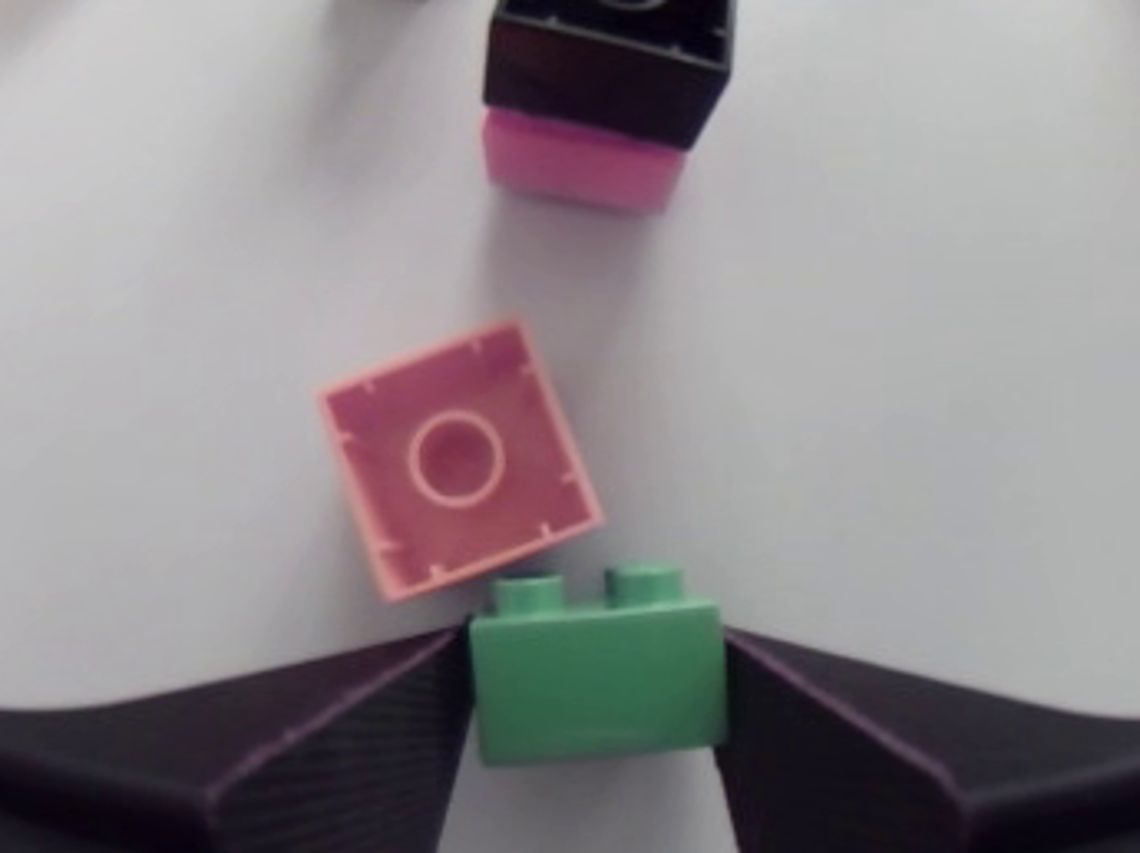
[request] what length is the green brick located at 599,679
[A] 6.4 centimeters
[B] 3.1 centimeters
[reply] B
